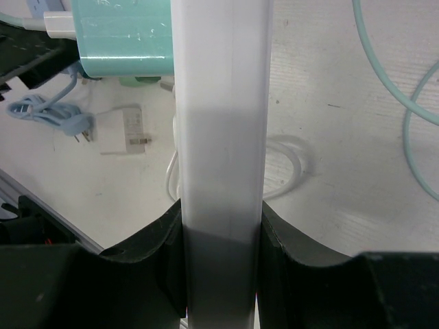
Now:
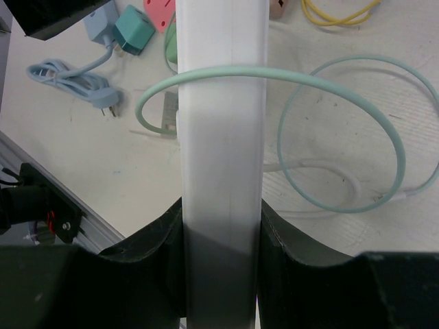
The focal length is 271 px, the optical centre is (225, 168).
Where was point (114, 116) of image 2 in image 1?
[88, 140]
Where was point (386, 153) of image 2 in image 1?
[331, 143]
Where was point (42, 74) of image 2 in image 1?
[24, 110]
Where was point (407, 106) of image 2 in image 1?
[343, 93]
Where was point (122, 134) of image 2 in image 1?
[97, 157]
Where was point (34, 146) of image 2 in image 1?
[27, 178]
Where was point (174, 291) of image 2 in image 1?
on the gripper
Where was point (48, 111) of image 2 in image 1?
[34, 144]
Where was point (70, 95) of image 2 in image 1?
[50, 126]
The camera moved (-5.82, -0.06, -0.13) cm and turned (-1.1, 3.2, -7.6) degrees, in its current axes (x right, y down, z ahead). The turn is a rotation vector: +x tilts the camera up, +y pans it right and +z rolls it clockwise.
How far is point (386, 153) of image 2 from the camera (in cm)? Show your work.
Same point in image 1: (331, 143)
Lens distortion: small
Corrected for the turn = (331, 143) rotated by (1.1, -3.2, 7.6) degrees = (317, 151)
Disparity in x = 317 - 386 = -69 px
Pixels from centre = 317 - 225 = 92 px
Depth = (focal length · move right - pixels from centre · move ahead) / disparity = (271 · (-5.82) - 92 · (-0.13)) / (-69) = (-1577.22 - (-11.96)) / (-69) = -1565.26 / (-69) = 22.7 cm
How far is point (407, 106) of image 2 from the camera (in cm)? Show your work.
Same point in image 1: (343, 93)
Lens distortion: small
Corrected for the turn = (343, 93) rotated by (1.1, -3.2, 7.6) degrees = (335, 104)
Disparity in x = 335 - 407 = -72 px
Pixels from centre = 335 - 225 = 110 px
Depth = (focal length · move right - pixels from centre · move ahead) / disparity = (271 · (-5.82) - 110 · (-0.13)) / (-72) = (-1577.22 - (-14.3)) / (-72) = -1562.92 / (-72) = 21.7 cm
